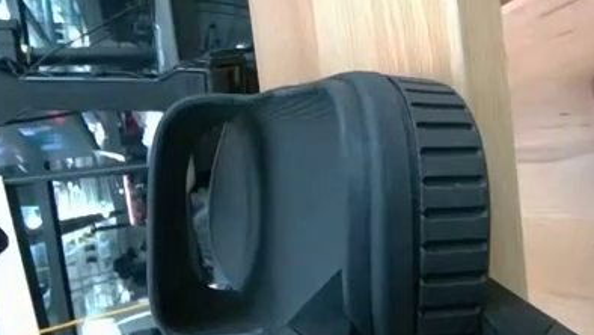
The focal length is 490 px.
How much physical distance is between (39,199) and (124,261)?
2.195 feet

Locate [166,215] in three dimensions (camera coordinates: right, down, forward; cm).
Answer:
(-4.7, 1.8, 18.7)

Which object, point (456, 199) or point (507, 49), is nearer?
point (456, 199)

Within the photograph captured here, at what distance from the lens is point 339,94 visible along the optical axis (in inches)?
3.52

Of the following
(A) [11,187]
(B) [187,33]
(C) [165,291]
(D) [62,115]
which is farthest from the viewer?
(A) [11,187]

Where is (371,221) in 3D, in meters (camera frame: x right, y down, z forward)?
(0.012, 0.009, 0.078)

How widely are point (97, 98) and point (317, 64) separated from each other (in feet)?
1.584

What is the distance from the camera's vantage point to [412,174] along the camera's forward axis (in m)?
0.079

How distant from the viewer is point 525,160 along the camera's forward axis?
0.277 metres

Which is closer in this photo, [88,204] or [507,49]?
[507,49]

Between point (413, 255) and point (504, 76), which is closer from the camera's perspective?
point (413, 255)

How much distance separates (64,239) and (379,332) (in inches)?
148.49

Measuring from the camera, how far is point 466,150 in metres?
0.081

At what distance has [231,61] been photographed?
626 millimetres

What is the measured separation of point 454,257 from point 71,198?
149.07 inches

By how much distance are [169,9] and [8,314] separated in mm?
3030

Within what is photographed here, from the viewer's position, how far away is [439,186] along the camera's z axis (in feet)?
0.255

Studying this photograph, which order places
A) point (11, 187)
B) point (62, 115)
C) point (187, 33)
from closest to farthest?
point (62, 115) < point (187, 33) < point (11, 187)

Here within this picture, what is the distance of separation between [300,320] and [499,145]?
6.0cm

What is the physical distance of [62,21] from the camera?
3.554m

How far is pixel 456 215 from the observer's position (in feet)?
0.254

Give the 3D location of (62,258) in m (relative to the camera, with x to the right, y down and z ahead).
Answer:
(-1.547, 0.617, 3.458)

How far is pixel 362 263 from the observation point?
7.9 centimetres
